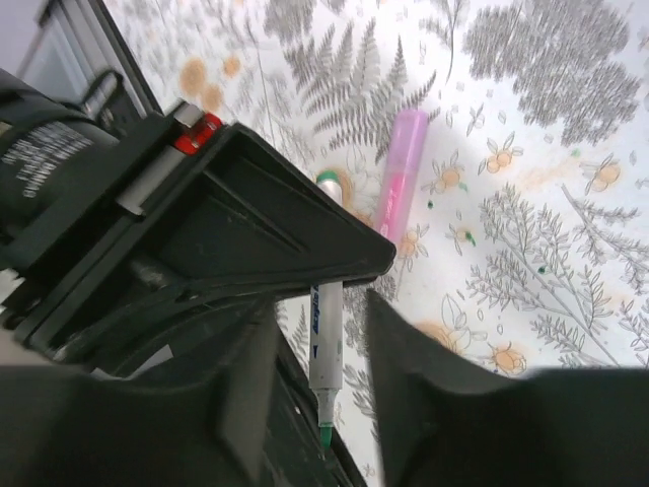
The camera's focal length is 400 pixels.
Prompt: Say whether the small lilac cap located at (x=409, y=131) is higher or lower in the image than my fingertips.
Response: higher

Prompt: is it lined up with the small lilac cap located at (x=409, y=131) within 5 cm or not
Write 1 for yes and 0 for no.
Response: 0

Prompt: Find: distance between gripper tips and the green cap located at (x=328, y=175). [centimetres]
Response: 20.5

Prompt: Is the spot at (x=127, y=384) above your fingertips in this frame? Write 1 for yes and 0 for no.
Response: 0

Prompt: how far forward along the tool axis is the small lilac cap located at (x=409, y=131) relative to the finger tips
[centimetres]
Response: 16.4

